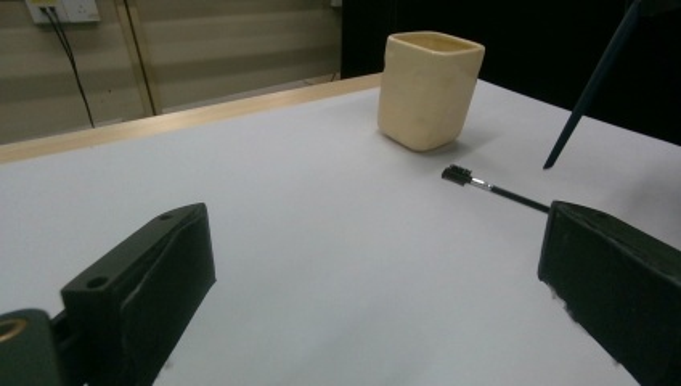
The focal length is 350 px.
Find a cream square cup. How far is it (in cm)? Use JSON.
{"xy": [434, 60], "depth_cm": 32.9}
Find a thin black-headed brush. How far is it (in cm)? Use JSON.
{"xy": [456, 174], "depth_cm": 35.5}
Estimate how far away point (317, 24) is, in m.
1.741
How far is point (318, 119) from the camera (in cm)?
44.8
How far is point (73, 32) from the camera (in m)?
1.132
